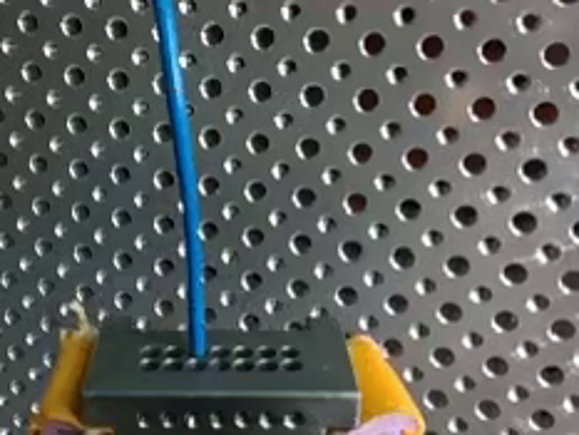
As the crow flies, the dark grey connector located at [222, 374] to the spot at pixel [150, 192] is 22 cm.
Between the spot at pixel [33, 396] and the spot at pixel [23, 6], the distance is 19 cm.
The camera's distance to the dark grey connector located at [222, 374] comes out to 11 cm.
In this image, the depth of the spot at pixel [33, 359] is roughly 36 cm.
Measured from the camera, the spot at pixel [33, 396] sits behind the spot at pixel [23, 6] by 7 cm.
